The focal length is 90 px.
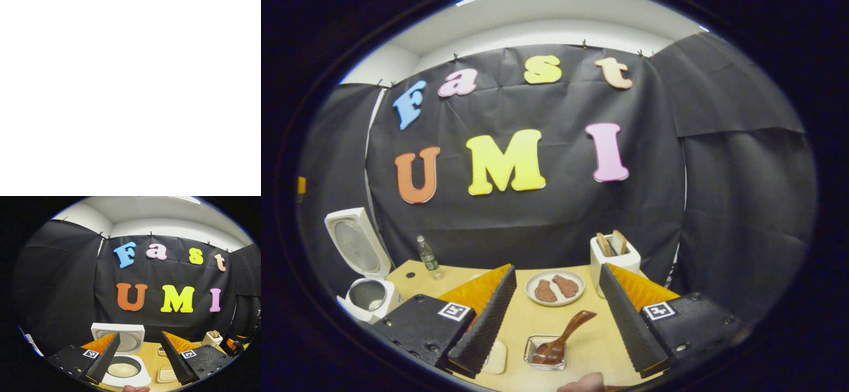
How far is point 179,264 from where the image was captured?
70.4cm

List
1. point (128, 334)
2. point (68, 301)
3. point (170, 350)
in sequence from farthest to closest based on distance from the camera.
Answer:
point (68, 301), point (128, 334), point (170, 350)

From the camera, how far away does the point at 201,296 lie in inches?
25.05

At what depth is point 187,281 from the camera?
685 millimetres

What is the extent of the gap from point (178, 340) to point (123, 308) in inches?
29.71

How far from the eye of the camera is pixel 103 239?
3.004ft

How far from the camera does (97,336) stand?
31.2 centimetres

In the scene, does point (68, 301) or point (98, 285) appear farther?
point (98, 285)

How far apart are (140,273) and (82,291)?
0.586 m

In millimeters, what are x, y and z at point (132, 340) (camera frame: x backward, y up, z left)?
(-332, -231, 0)

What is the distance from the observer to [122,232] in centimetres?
91.4

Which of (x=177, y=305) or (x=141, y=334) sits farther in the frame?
(x=177, y=305)

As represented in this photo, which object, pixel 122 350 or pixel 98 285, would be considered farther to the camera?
pixel 98 285

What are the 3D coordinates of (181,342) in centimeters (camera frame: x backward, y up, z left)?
(-8.7, -7.7, -6.7)

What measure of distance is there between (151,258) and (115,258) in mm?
392

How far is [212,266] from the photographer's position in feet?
1.920

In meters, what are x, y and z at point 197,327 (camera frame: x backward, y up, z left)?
(-0.621, -0.395, -0.662)

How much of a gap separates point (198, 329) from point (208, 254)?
3.170ft

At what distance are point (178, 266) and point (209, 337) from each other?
0.787 metres

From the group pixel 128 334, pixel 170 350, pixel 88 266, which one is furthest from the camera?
pixel 88 266

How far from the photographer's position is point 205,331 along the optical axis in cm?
56.6

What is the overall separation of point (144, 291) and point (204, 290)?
24.37 inches

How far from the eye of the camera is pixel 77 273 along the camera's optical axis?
2.179 ft
